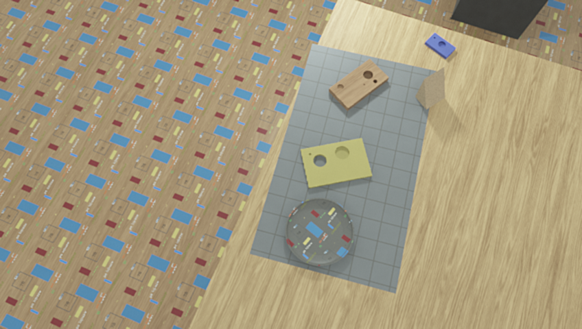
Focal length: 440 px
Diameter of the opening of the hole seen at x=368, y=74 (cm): 3 cm
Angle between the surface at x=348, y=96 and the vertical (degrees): 90 deg
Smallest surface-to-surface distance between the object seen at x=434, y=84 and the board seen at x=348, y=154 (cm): 21 cm
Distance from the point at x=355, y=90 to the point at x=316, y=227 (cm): 41 cm
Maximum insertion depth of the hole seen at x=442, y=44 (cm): 1 cm
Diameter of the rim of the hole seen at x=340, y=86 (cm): 2 cm
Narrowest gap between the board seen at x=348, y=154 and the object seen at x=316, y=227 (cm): 3 cm
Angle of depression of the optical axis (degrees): 70 deg
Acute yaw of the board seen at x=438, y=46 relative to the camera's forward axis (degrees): 44 deg
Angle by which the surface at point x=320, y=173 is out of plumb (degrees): 90 deg
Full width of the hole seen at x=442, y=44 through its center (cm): 2 cm
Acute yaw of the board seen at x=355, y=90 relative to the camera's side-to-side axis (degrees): 39 deg
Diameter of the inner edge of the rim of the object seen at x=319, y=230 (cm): 17 cm
